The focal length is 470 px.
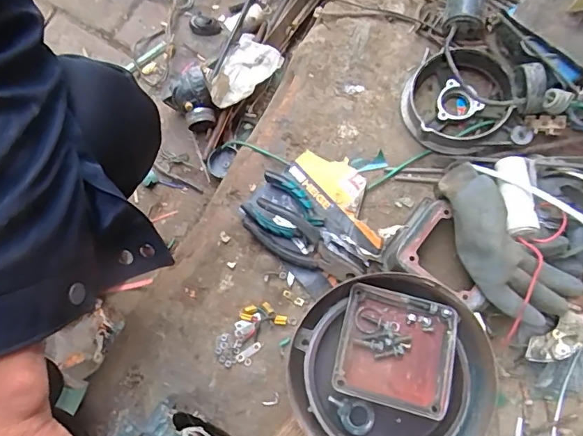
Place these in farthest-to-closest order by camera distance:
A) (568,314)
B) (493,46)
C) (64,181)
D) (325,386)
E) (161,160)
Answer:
(161,160) > (493,46) > (568,314) > (325,386) > (64,181)

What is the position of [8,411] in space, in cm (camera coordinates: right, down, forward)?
(-15.7, 10.8, 25.2)

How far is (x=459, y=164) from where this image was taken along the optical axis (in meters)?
0.547

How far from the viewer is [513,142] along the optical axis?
59.2 centimetres

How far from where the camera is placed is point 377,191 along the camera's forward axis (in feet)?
1.975

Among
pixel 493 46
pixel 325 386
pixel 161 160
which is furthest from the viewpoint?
pixel 161 160

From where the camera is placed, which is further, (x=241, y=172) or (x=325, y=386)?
(x=241, y=172)

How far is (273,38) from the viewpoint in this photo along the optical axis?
807mm

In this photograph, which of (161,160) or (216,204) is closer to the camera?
(216,204)

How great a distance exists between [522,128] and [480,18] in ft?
0.475

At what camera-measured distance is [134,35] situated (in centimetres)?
85.6

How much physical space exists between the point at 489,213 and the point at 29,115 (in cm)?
42.7

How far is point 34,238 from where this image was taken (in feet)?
0.864

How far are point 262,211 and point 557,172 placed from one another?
0.362 meters

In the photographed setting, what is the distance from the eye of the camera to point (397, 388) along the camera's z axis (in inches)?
18.46

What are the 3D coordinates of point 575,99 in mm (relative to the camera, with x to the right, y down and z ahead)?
(320, -134, 556)

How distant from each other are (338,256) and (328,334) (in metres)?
0.106

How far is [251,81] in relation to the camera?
0.778 m

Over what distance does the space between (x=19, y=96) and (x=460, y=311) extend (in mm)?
427

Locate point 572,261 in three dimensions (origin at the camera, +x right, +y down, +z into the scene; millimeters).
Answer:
(321, 50, 561)

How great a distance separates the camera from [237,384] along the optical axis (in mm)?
537

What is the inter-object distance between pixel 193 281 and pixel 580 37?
0.536m

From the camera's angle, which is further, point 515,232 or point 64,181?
point 515,232
